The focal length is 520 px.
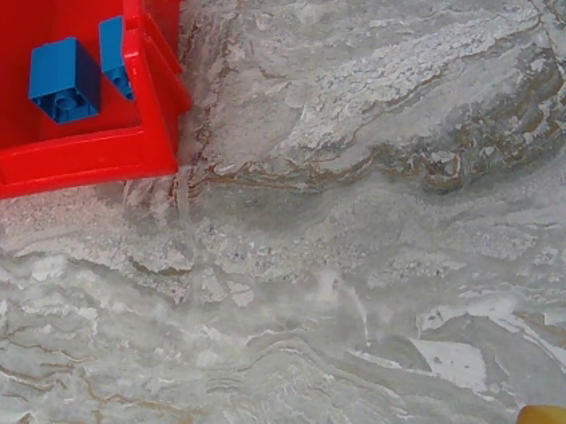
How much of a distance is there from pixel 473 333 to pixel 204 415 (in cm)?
13.8

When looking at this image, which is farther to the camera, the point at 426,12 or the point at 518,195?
the point at 426,12

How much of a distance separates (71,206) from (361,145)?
0.596 ft

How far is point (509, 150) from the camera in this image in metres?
0.277

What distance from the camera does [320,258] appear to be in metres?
0.277

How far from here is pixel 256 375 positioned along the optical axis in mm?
261

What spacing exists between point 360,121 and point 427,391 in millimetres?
148

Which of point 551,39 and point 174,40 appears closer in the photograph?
point 551,39

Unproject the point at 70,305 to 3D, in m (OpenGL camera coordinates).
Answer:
(-0.125, -0.055, -0.297)

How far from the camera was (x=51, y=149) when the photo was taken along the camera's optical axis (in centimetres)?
28.0

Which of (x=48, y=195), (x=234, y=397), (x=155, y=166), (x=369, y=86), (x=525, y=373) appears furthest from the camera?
(x=48, y=195)

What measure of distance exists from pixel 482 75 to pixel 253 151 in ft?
0.435

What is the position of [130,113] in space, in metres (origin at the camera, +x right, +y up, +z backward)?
(-0.099, 0.064, -0.335)

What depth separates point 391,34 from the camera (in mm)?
316

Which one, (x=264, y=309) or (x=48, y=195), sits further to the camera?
(x=48, y=195)

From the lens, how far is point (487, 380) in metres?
0.239

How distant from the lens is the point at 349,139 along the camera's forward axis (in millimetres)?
298

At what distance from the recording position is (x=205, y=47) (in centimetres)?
34.3

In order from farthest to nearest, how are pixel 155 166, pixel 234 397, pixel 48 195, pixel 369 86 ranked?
1. pixel 48 195
2. pixel 369 86
3. pixel 155 166
4. pixel 234 397

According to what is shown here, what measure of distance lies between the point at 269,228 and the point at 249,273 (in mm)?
28

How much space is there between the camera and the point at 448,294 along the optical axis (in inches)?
10.10

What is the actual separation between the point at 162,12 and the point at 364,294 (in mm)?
201

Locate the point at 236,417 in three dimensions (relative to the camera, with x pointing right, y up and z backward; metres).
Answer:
(-0.024, -0.103, -0.256)
